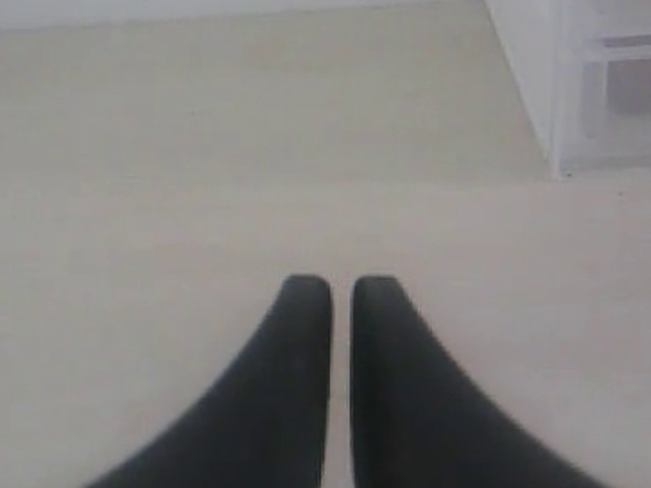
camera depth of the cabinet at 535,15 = 19 inches
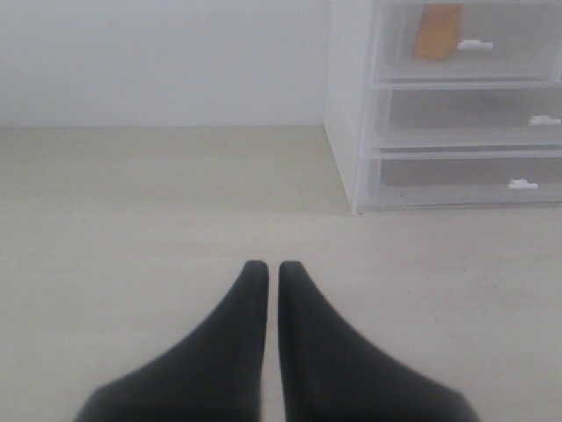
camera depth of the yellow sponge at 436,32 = 15 inches
